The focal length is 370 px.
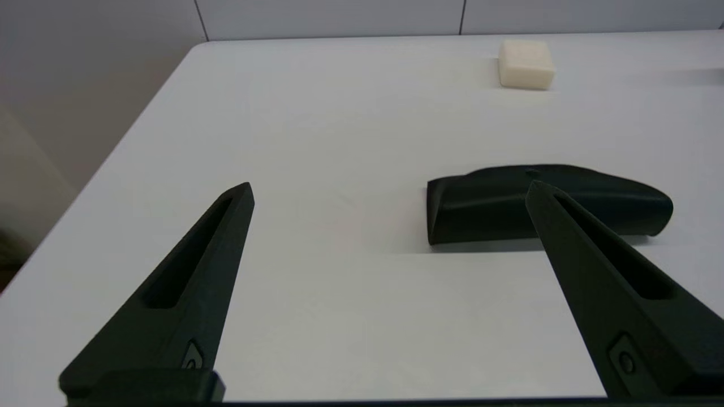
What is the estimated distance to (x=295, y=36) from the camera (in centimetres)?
57.9

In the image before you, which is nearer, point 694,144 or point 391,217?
point 391,217

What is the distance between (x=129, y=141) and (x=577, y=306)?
0.455m

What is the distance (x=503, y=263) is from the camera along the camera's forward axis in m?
0.279

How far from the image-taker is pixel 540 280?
267 millimetres

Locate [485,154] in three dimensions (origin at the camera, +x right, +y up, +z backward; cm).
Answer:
(11.9, 5.5, -37.0)

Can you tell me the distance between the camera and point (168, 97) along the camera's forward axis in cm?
46.4

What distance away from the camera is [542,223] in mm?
112

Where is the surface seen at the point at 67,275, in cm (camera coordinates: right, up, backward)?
(-23.4, -5.2, -28.2)

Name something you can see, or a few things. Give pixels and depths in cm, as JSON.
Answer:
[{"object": "case", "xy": [508, 204], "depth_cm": 27.3}, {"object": "white block", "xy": [526, 63], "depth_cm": 44.3}]

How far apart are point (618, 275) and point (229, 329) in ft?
0.773

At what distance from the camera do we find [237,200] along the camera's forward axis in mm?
106

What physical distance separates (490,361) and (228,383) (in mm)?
163

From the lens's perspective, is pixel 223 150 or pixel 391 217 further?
pixel 223 150

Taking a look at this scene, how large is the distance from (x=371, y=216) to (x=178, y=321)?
250 mm

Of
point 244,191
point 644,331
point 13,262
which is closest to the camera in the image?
point 644,331

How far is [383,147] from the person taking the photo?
380mm

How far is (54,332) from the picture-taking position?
250mm
